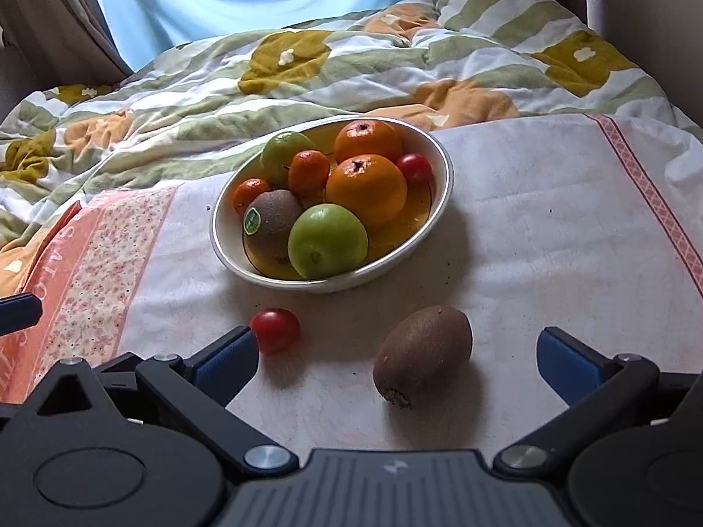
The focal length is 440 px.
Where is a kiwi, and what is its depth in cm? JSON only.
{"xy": [421, 354], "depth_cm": 22.6}
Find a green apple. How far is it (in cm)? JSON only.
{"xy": [327, 241], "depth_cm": 27.9}
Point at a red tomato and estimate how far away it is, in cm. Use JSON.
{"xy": [275, 328], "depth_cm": 26.9}
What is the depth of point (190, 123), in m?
0.88
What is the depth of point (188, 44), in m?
1.21
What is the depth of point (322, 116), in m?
0.85
